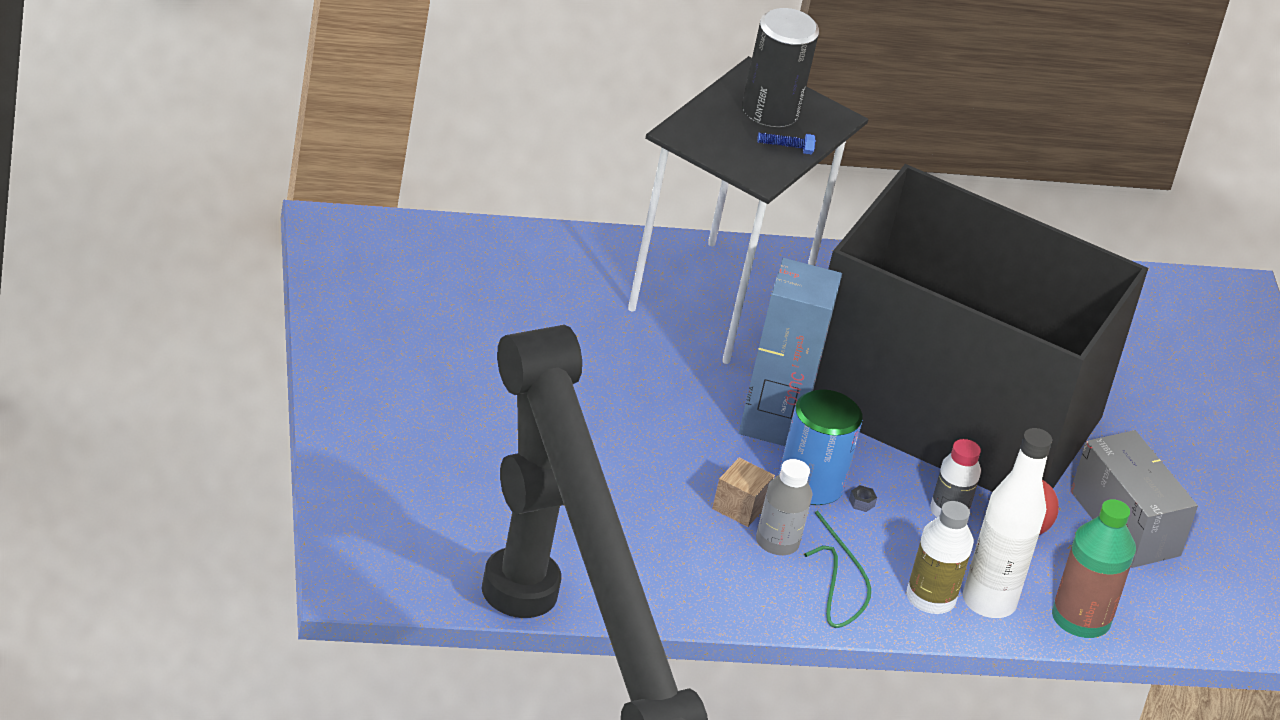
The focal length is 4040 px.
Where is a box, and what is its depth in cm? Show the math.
Location: (1140, 490)
Edge pixels: (1088, 441), (1180, 555)
Size in the image = √((1180 - 1088)² + (555 - 441)²) = 146 px
Physical size ≈ 16.1 cm
Distance = focal length · physical size / size in the image = 4040 · 16.1 / 146 = 445.5 cm
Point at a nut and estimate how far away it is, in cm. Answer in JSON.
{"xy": [866, 500], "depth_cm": 440.7}
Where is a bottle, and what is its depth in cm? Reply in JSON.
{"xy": [785, 509], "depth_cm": 429.4}
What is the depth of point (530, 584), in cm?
418.3
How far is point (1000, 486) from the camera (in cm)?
423.9
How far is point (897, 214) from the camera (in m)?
4.581
